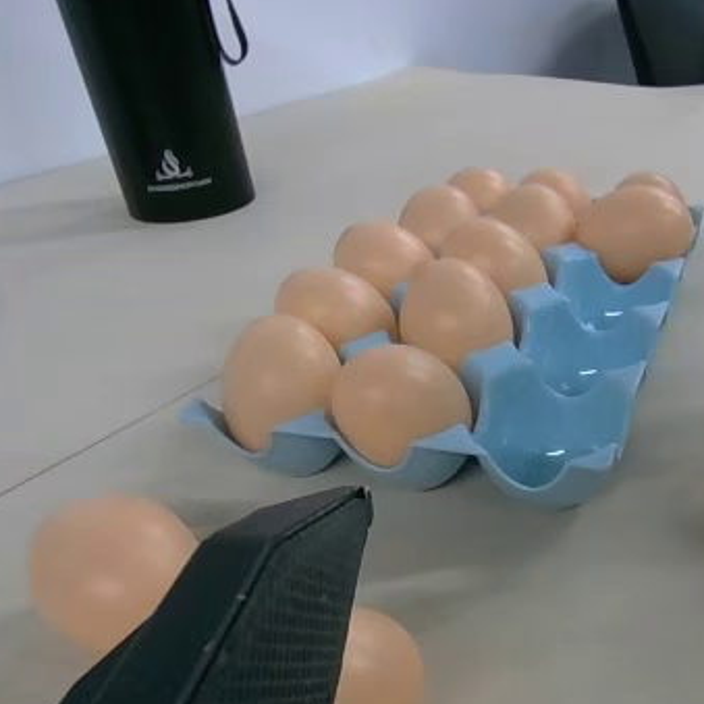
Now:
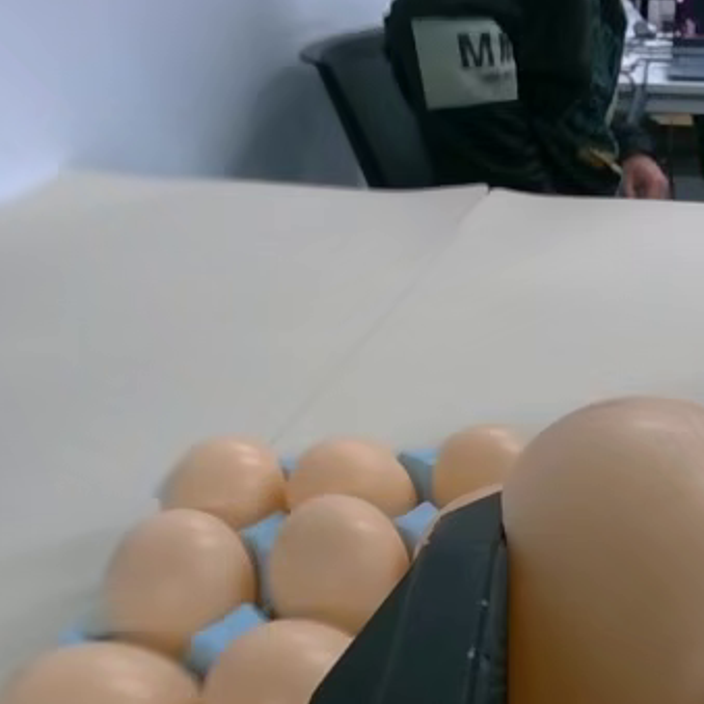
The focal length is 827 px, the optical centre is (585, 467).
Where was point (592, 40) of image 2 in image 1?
out of view
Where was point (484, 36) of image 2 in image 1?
out of view
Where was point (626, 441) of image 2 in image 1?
moved
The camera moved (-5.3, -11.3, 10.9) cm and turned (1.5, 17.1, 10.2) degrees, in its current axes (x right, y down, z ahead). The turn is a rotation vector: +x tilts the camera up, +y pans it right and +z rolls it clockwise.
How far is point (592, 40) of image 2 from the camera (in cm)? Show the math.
In image 1: out of view, so can't triangulate
Estimated depth ≈ 85.2 cm
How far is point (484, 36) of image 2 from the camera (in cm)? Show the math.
In image 1: out of view, so can't triangulate
Estimated depth ≈ 86.8 cm
